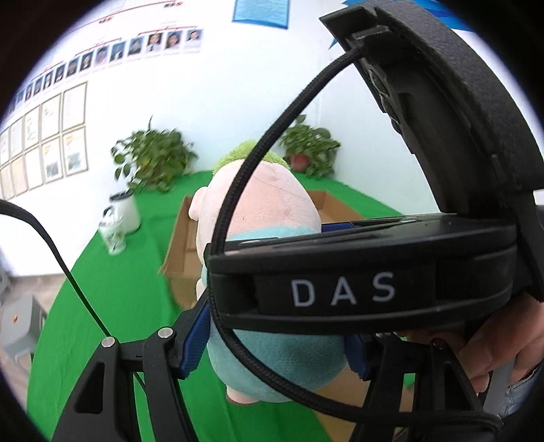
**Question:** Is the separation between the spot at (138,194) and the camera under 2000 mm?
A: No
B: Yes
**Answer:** B

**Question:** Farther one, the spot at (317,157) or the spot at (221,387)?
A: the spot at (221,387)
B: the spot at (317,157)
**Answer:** B

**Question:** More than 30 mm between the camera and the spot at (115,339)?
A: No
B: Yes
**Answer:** B

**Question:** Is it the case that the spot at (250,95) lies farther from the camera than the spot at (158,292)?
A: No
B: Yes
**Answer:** B

